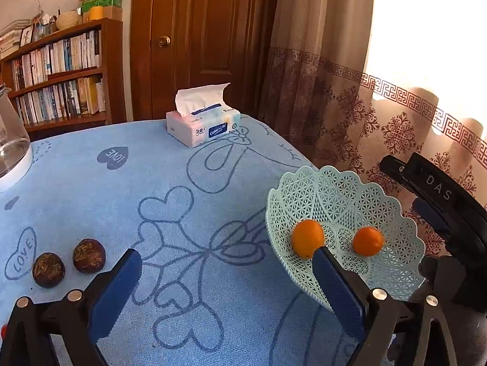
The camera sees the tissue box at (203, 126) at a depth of 37.9cm.
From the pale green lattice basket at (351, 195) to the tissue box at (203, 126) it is 27.8cm.
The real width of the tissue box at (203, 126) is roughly 13.0cm.
